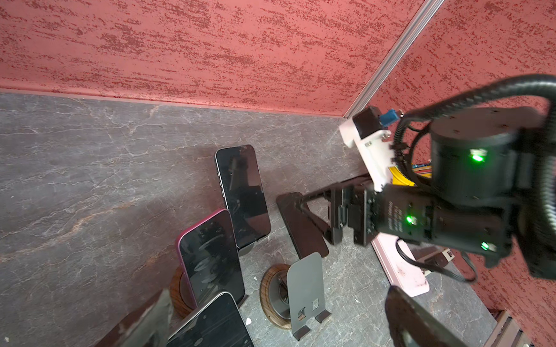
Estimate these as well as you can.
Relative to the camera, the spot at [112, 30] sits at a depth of 40.5 centimeters.
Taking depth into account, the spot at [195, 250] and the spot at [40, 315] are 19.6 centimeters apart.
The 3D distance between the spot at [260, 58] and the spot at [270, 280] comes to 49.1 centimeters.
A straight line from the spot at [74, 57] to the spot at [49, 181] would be 23.6 centimeters long.
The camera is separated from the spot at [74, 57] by 41.6 centimeters.
